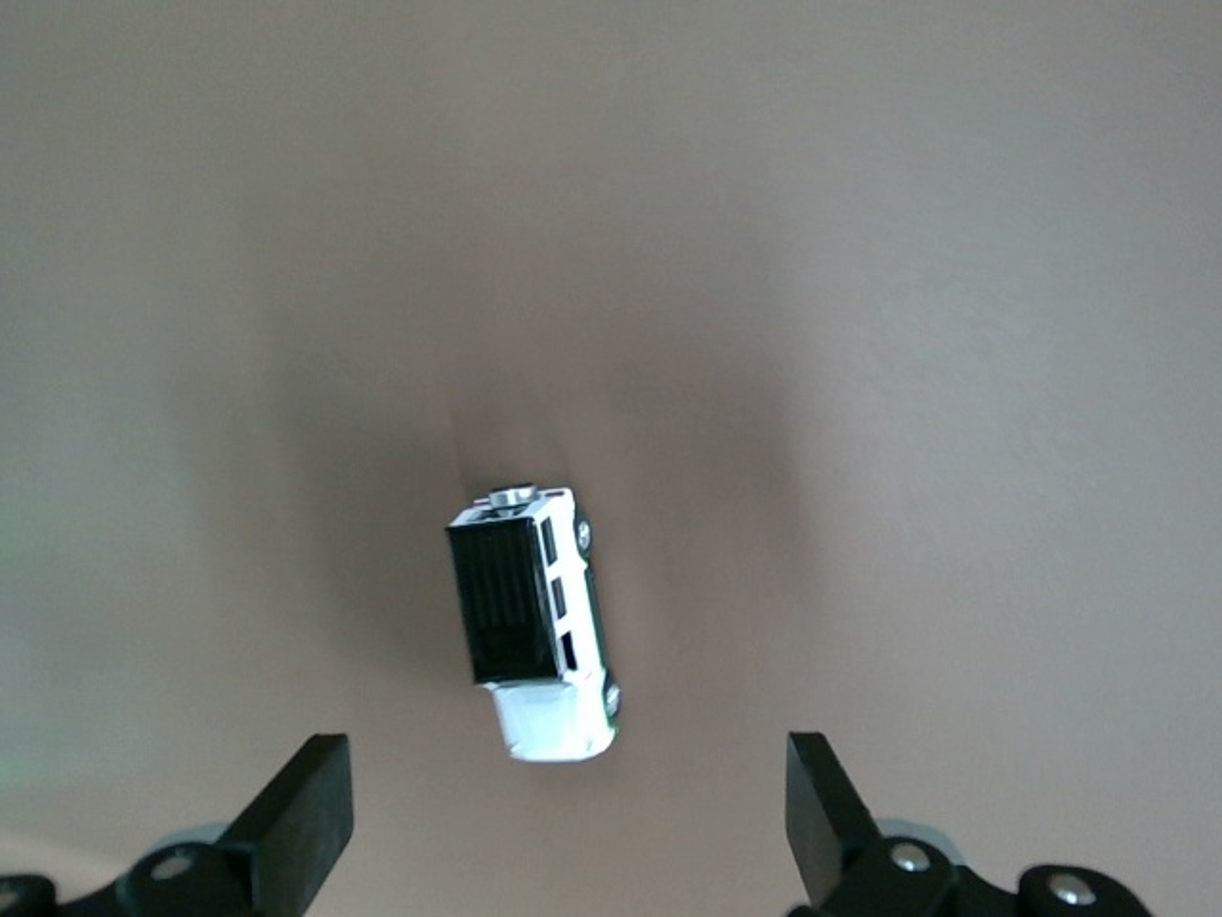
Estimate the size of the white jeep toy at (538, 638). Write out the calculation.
Actual span ≈ 12.7 cm
Edge pixels: (511, 488), (561, 760)
Span in the image = √((561 − 511)² + (760 − 488)²) = 277 px
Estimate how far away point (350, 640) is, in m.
0.393
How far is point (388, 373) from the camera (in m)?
0.367
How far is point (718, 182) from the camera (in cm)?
31.6
